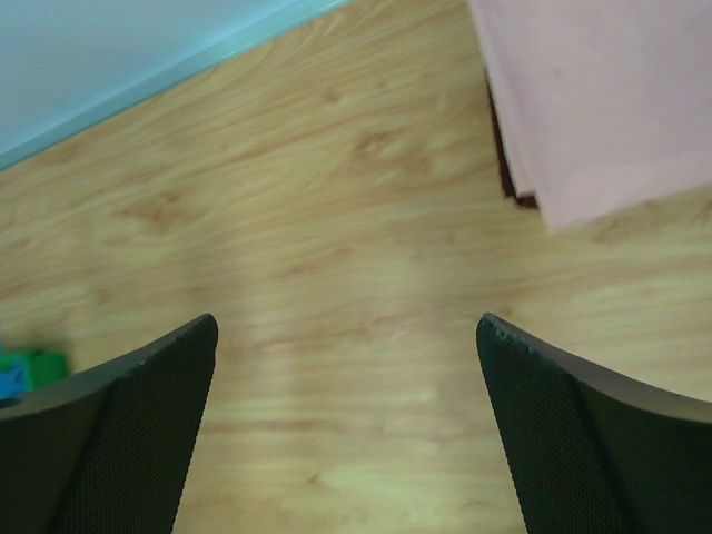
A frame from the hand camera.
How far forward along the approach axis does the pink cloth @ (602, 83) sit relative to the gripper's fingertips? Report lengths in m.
In the gripper's forward direction, the gap from the tips to the pink cloth @ (602, 83) measures 0.206 m.

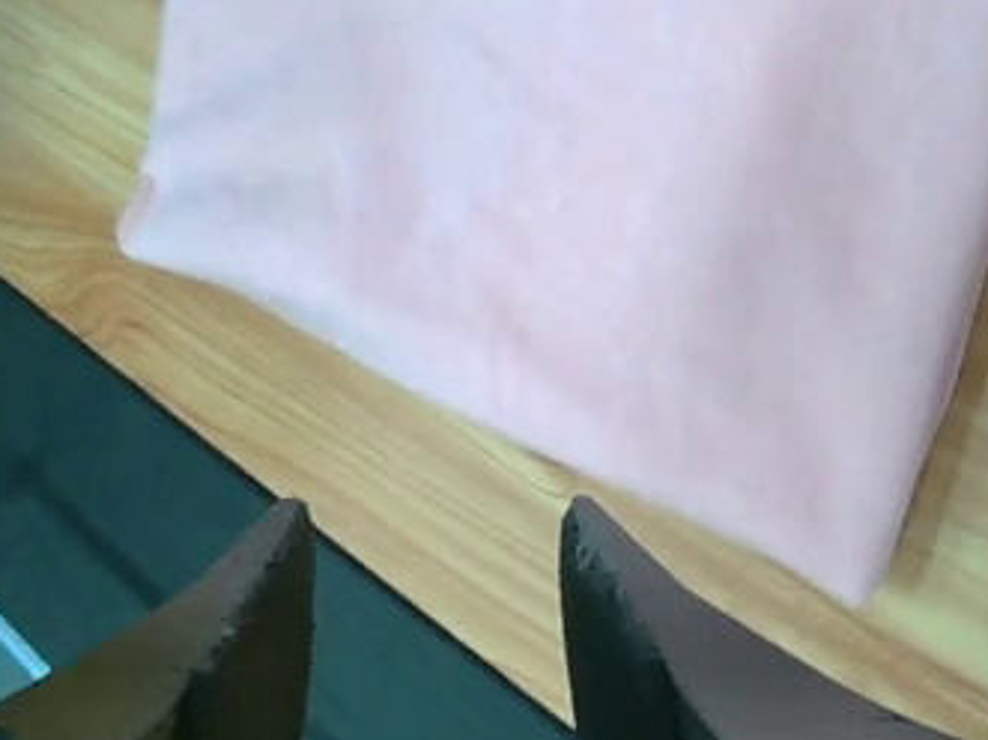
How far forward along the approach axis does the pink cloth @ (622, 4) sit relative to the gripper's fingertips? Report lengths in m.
In the gripper's forward direction, the gap from the tips to the pink cloth @ (622, 4) measures 0.133 m.

